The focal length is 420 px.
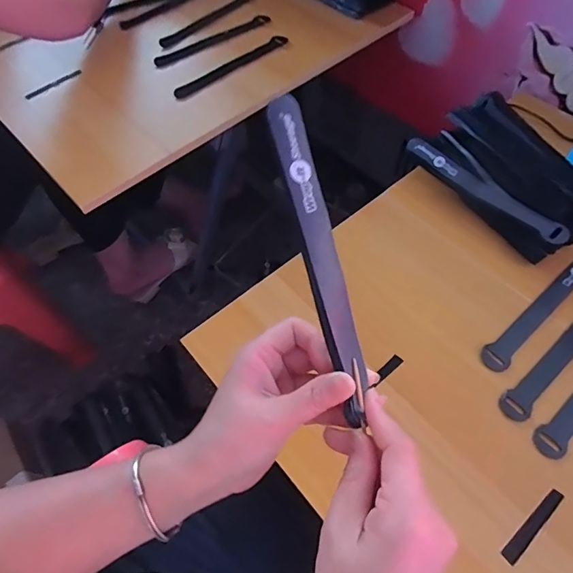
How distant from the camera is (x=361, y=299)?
428mm

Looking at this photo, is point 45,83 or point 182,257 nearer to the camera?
point 45,83

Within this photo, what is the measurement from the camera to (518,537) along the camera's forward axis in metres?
0.33

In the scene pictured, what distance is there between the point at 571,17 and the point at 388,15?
0.29 meters

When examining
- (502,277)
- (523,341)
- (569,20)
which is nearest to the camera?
(523,341)

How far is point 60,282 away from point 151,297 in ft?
0.97

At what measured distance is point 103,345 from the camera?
989 millimetres

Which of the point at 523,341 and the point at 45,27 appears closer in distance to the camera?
the point at 523,341

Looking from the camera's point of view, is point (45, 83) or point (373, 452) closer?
point (373, 452)

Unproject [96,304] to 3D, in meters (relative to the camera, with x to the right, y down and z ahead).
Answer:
(-0.480, 0.046, 1.073)

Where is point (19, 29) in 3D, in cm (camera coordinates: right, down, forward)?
(-43.6, -41.9, 69.2)

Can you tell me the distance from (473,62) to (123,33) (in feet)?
1.95

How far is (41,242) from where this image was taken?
1.11 meters

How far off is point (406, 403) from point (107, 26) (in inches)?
29.17

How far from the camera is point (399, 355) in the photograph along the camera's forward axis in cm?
41.2

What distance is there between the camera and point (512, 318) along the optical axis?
0.43m

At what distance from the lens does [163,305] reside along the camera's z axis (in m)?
1.00

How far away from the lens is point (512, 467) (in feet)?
1.18

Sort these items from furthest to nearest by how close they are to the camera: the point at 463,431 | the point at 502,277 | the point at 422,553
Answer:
the point at 502,277 → the point at 463,431 → the point at 422,553

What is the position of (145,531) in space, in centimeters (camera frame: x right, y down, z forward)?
(-9.4, 16.4, 28.4)

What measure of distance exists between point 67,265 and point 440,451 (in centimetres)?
102.5

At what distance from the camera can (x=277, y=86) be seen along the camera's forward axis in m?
0.59

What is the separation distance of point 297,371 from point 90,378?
2.677 ft
